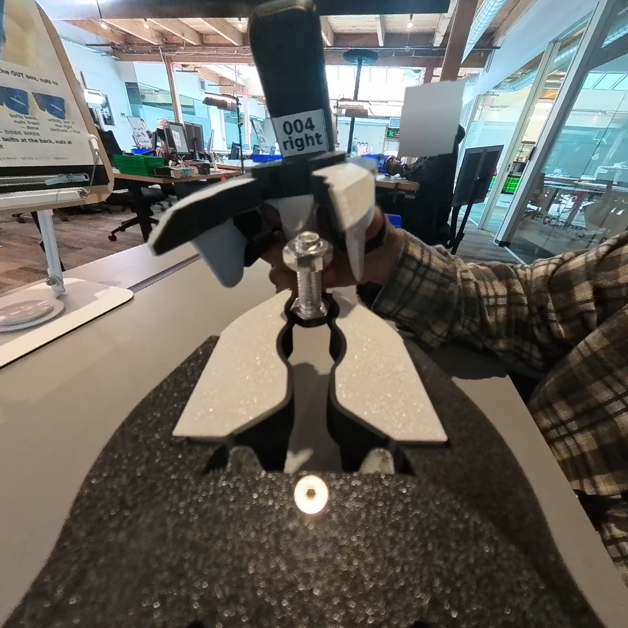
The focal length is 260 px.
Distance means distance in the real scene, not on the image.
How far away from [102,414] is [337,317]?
271 mm

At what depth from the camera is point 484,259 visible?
3.131m

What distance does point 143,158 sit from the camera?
6.556ft

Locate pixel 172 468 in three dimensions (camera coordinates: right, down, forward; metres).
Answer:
(-0.030, 0.033, 0.056)

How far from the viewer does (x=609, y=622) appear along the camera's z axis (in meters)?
0.156

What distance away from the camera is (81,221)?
3.340 meters

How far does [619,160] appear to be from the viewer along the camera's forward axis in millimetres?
2200

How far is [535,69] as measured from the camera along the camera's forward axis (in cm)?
393.4

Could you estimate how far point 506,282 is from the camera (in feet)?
0.990

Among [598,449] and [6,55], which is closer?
[598,449]

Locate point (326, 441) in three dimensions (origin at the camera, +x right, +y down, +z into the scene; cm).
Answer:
(1.1, 11.7, 24.3)

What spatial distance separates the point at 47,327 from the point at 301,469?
0.381 meters

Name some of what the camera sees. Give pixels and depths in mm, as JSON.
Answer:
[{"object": "silver bolt", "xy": [308, 288], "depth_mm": 105}, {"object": "hex nut", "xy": [307, 255], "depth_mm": 94}]

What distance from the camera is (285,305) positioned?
113mm

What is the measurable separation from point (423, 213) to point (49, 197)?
6.858 feet

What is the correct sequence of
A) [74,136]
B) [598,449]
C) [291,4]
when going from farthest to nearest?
1. [74,136]
2. [598,449]
3. [291,4]

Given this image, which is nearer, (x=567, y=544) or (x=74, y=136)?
(x=567, y=544)

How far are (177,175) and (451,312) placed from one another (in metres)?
2.440
